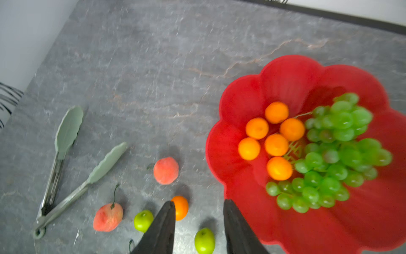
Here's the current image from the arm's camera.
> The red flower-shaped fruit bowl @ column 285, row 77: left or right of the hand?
right
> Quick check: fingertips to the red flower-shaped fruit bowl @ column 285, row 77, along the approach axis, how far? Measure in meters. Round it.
0.17
